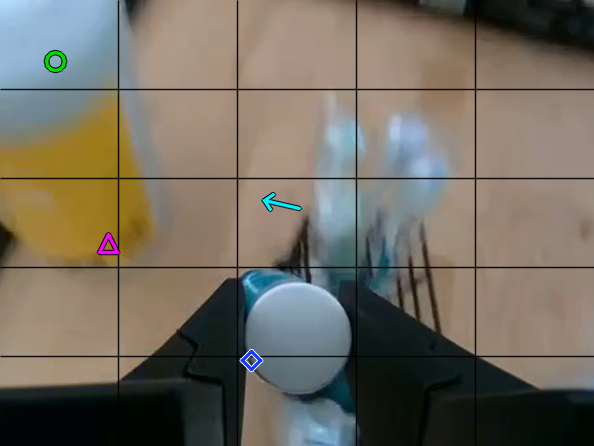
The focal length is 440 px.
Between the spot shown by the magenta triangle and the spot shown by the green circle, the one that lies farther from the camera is the spot shown by the magenta triangle.
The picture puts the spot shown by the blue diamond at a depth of 8 cm.
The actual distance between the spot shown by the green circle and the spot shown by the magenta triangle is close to 15 cm.
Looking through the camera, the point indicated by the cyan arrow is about 37 cm away.
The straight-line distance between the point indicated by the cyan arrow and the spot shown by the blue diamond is 29 cm.
